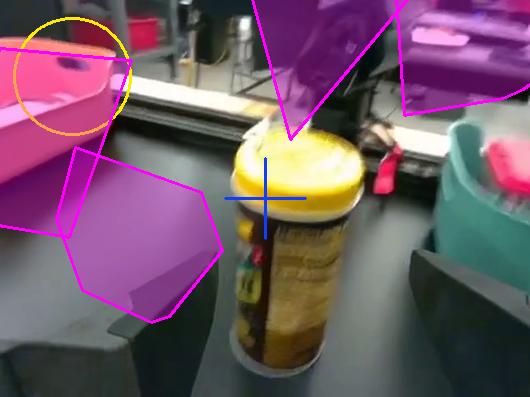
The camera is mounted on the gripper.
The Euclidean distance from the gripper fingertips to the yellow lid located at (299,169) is 34 millimetres.
